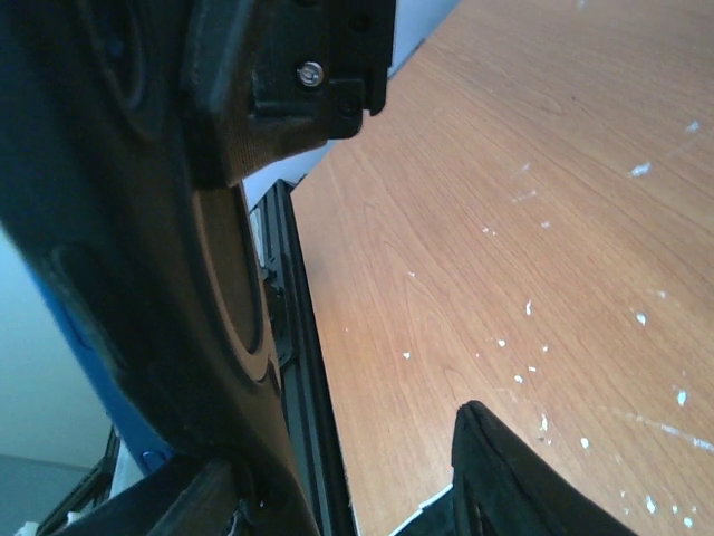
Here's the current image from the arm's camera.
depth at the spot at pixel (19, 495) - 102.8 centimeters
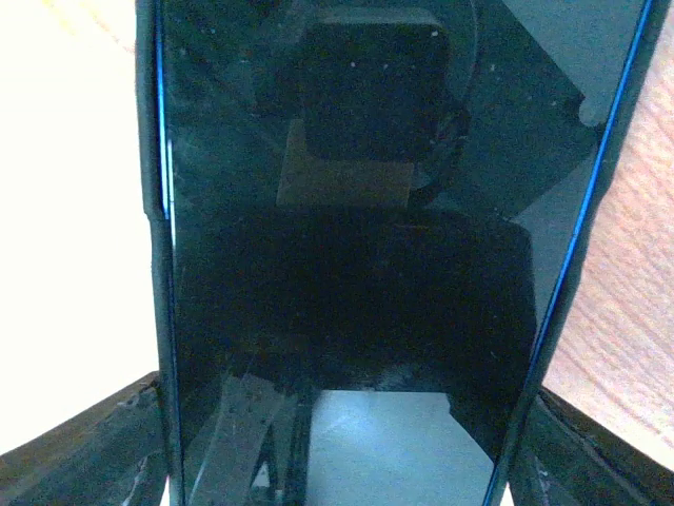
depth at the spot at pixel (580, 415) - 7.0 centimeters
